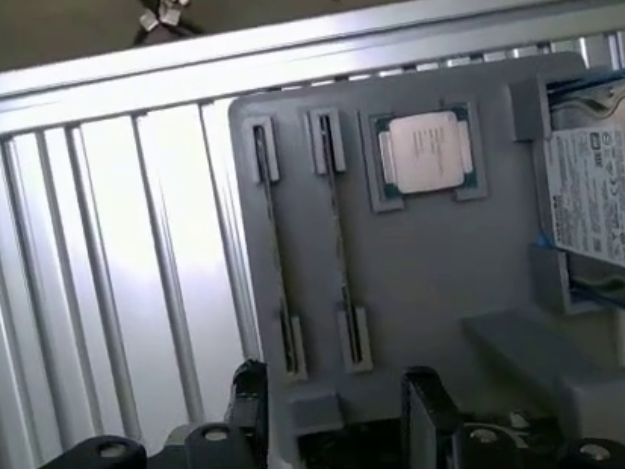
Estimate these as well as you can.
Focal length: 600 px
Calculate the distance from the spot at pixel (236,26) to the silver processor seen at (425,156). (in mm)
Approximately 950 millimeters

Calculate the distance from the ram seen at (270,244) to the holder seen at (432,289). (in mm)
Approximately 96 millimeters

Calculate the distance from the spot at pixel (65,368) to the spot at pixel (618,233). (in mm)
Approximately 303 millimeters

Calculate the distance from the spot at pixel (338,369) to the spot at pixel (253,351). (in mm)
Approximately 51 millimeters

Calculate the distance from the spot at pixel (606,304) to the spot at pixel (394,21). (in mm)
Approximately 190 millimeters

From this vantage point, how far off is the spot at pixel (253,351)? (in mm)
Approximately 357 millimeters

